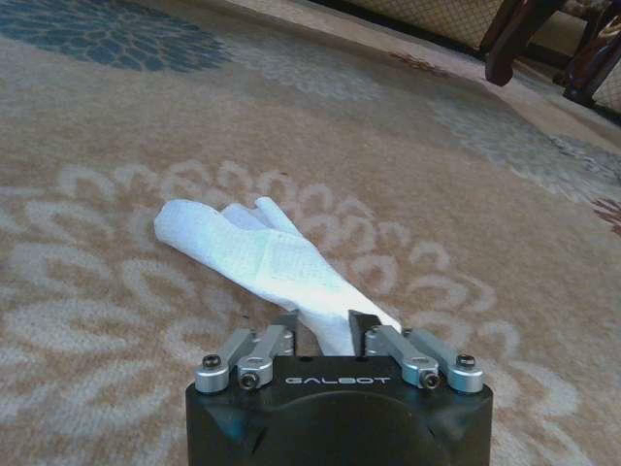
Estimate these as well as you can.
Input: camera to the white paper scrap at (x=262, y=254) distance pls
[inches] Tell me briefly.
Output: The white paper scrap at (x=262, y=254) is at a depth of 10.4in.
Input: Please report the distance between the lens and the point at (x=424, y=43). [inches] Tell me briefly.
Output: The range from the camera to the point at (x=424, y=43) is 62.8in.
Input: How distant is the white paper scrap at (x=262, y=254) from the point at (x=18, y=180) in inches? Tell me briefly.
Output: Between the point at (x=18, y=180) and the white paper scrap at (x=262, y=254), the distance is 7.8in.
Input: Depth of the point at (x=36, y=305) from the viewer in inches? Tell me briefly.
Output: Along the camera's viewing axis, the point at (x=36, y=305) is 8.5in out.
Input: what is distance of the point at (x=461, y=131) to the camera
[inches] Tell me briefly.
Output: The estimated depth of the point at (x=461, y=131) from the camera is 28.6in.
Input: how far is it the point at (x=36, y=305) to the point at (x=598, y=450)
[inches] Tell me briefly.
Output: The actual distance between the point at (x=36, y=305) and the point at (x=598, y=450) is close to 14.2in.
